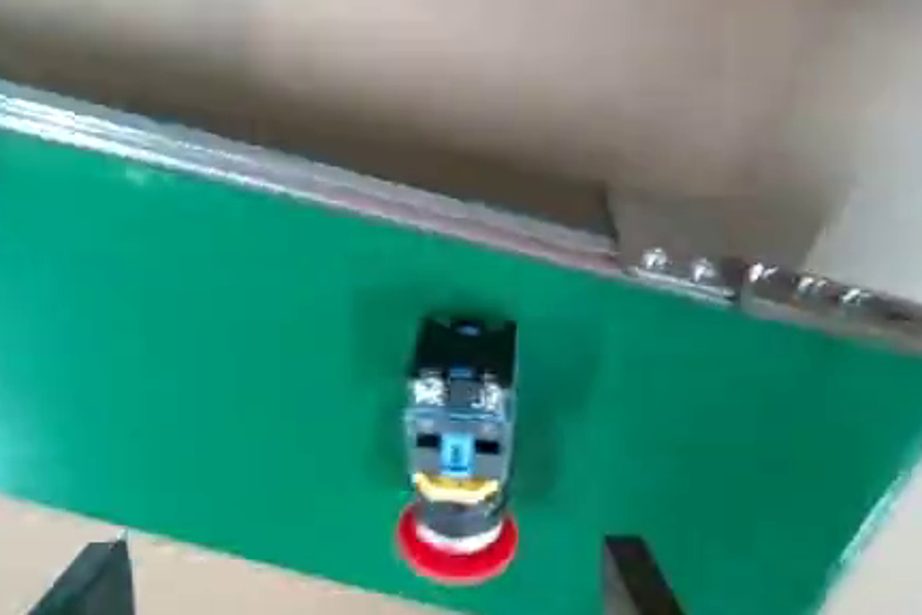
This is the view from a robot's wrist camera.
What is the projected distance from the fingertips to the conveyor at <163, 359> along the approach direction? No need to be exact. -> 11 centimeters
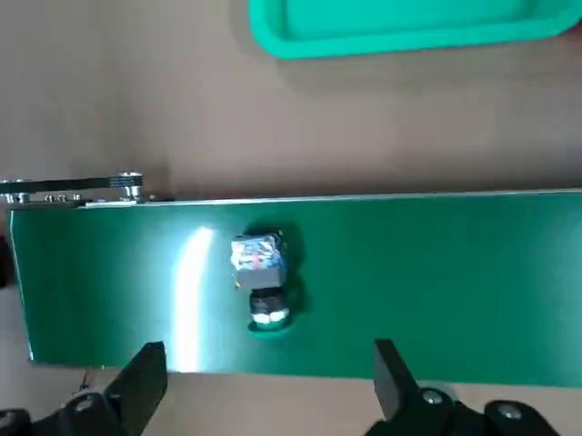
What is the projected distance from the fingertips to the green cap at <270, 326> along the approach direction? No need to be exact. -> 12 centimeters
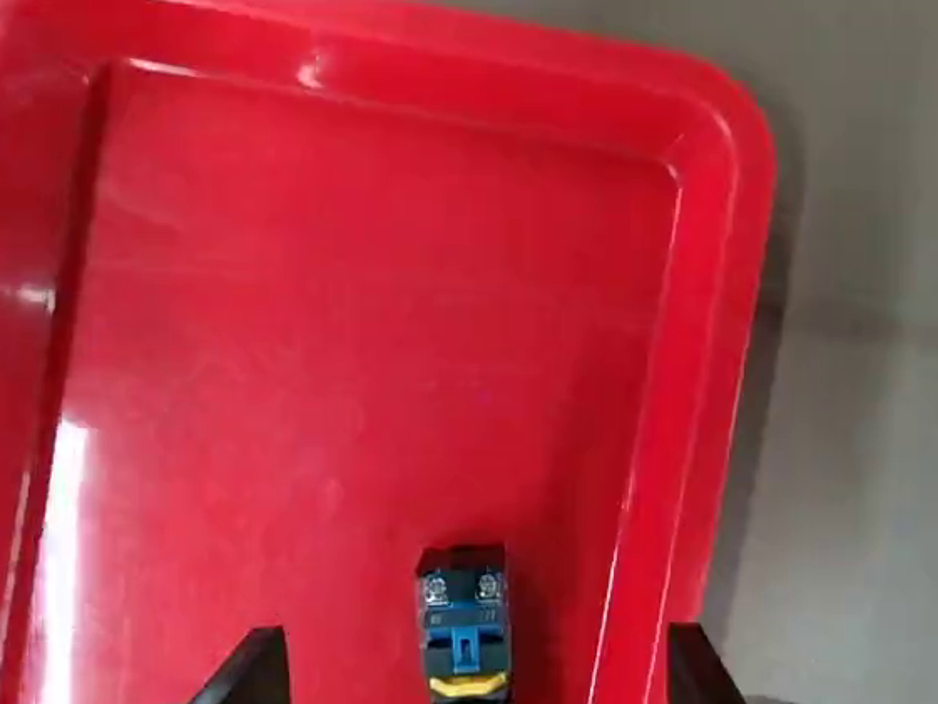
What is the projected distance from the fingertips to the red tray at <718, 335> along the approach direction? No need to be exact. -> 6 centimeters
